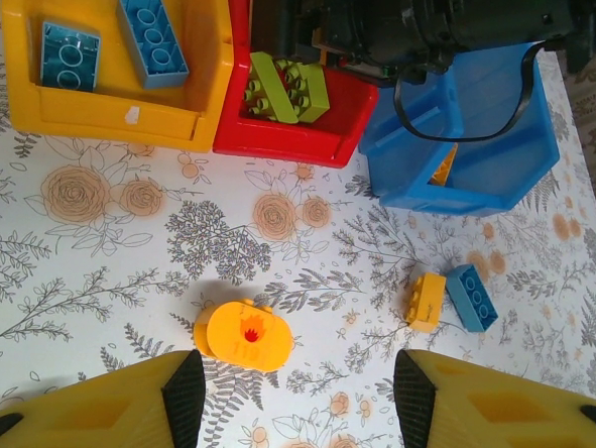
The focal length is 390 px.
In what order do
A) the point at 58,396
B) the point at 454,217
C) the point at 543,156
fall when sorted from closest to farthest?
the point at 58,396 → the point at 543,156 → the point at 454,217

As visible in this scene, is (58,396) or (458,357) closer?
(58,396)

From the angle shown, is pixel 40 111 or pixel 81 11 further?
pixel 81 11

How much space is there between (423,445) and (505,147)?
0.401 m

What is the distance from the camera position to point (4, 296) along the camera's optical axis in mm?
223

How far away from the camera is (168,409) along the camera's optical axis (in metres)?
0.070

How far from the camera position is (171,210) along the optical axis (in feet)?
0.937

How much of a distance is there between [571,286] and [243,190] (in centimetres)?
49.5

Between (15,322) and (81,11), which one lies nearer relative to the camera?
(15,322)

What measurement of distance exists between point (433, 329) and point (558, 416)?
12.41 inches

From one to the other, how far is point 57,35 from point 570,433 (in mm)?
299

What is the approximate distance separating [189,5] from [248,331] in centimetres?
25.6

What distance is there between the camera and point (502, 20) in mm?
173

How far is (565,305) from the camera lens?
0.526 m

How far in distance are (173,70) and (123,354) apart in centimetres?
20.8

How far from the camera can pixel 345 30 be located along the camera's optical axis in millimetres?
217

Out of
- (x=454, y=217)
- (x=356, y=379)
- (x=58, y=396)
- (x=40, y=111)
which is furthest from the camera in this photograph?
(x=454, y=217)

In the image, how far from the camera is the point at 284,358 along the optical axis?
0.270 meters

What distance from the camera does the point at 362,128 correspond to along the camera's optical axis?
325 millimetres

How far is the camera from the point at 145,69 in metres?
0.273

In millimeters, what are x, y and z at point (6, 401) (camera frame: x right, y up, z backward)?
(-162, -98, -213)

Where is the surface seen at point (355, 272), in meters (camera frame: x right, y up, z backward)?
(0.052, -0.044, -0.358)

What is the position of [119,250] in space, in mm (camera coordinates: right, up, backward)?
(-120, -18, -261)
